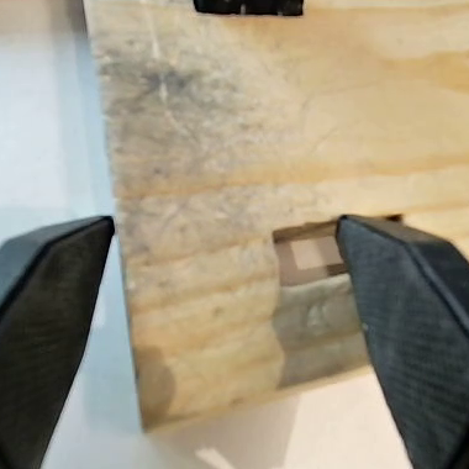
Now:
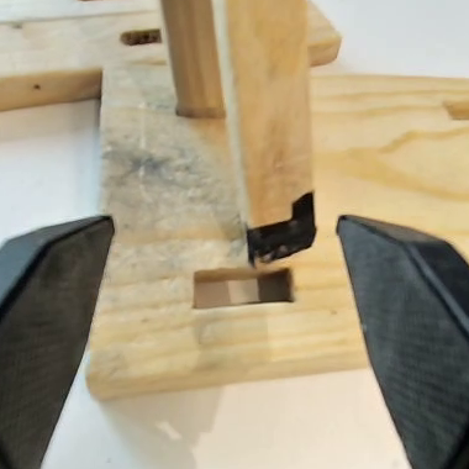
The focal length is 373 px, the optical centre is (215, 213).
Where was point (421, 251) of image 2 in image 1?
on the gripper
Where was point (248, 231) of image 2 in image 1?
moved
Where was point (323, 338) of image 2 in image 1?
hidden
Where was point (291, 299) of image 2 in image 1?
hidden
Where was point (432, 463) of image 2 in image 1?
on the gripper
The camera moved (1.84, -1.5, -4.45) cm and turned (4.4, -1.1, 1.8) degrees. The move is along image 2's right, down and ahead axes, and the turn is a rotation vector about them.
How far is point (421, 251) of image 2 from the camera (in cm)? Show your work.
Same point in image 1: it moves with the camera, so can't triangulate
Estimated depth ≈ 6.9 cm
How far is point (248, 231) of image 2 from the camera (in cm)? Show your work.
Same point in image 1: it moved, so can't triangulate
Estimated depth ≈ 12.0 cm
